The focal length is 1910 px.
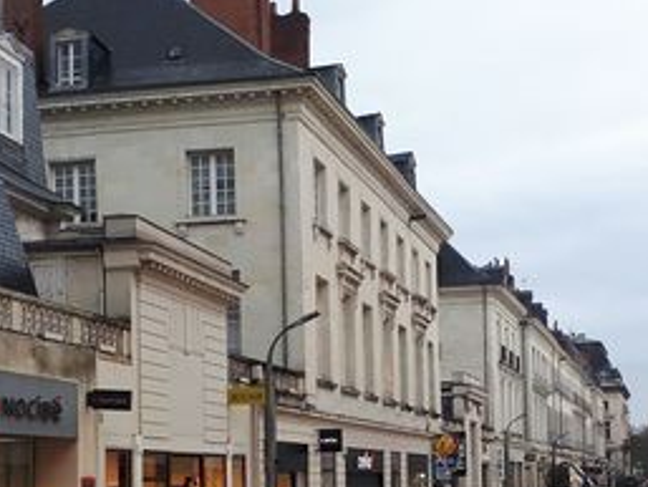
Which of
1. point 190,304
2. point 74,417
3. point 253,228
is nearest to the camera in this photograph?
point 74,417

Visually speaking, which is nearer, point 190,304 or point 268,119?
point 190,304

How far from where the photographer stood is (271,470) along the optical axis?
33099 millimetres

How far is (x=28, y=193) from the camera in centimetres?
3233

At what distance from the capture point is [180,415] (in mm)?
32493

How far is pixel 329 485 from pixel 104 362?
17.5 m

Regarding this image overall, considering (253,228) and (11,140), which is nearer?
(11,140)

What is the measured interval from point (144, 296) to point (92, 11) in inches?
775

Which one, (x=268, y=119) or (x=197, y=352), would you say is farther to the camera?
(x=268, y=119)

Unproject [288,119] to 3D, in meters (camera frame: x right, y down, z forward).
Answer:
(-0.83, -2.90, 44.74)

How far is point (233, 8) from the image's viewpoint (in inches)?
1900

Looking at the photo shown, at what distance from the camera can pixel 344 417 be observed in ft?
157

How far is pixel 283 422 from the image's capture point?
41.1 meters

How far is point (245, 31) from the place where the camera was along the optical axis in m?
48.1

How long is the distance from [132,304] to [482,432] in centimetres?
4836

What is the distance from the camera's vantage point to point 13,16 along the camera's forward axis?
150ft

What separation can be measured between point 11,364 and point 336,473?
22.0 metres

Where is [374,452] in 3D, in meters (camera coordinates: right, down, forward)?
(1.38, 5.70, 52.05)

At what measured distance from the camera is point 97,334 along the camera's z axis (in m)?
28.5

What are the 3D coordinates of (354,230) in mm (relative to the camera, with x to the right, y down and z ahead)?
(816, -340, 51403)

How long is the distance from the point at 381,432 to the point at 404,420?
447 centimetres

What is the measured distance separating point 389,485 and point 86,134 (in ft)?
46.4

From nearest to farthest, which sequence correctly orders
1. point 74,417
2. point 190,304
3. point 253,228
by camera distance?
point 74,417 → point 190,304 → point 253,228
